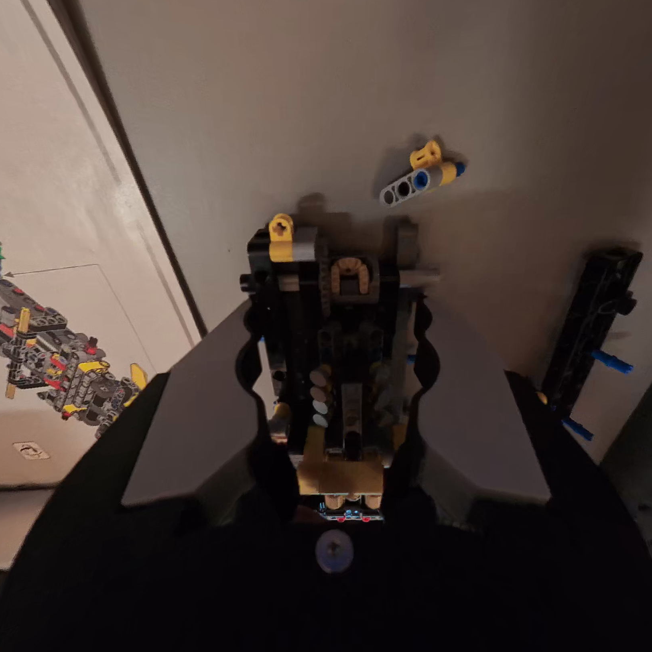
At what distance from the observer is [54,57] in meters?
0.105

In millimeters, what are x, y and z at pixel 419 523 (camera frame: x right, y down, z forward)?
(16, 34, 55)

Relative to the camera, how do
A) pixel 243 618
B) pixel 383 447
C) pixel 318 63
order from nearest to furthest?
pixel 243 618, pixel 318 63, pixel 383 447

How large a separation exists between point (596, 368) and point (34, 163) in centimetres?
27.4

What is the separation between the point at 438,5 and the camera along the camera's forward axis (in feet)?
0.317

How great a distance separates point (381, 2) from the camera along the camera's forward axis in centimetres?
9.7

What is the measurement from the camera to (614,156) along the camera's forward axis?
116 mm

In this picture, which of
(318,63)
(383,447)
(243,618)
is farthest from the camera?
(383,447)

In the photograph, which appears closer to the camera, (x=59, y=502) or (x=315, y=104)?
(x=59, y=502)

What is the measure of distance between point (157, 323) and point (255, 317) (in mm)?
69

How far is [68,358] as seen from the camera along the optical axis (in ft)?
0.565

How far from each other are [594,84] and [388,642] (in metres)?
0.161

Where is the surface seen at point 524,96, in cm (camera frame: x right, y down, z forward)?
(6.9, -7.9, 10.8)

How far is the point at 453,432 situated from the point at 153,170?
0.136m

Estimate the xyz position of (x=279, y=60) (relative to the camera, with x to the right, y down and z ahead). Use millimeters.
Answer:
(-14, -86, 106)

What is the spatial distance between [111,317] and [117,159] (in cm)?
7.2

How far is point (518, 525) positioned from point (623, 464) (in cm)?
22.4

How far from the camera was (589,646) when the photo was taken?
39mm

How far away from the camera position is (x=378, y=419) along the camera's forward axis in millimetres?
143

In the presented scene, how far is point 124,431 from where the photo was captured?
75 mm

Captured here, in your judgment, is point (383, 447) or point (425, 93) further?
point (383, 447)

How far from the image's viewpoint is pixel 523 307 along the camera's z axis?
0.152m

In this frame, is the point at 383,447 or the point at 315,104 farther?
the point at 383,447
